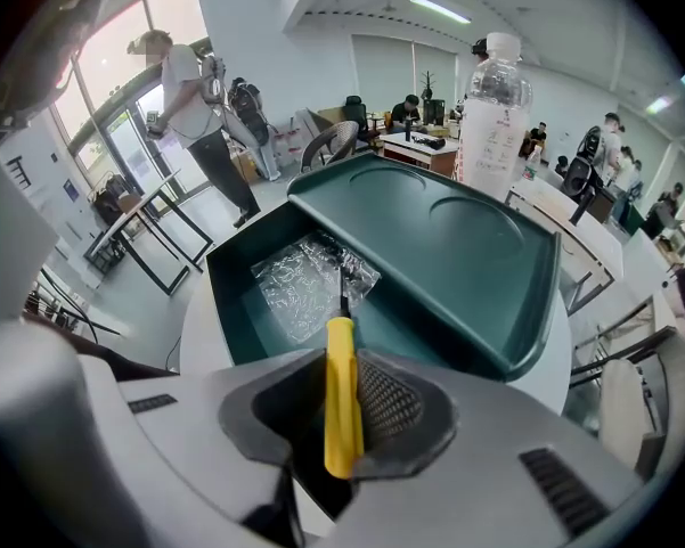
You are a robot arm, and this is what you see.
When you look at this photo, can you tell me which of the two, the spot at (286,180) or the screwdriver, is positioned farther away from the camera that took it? spot at (286,180)
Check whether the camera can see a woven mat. Nope
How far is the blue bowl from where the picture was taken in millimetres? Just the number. Not in this picture
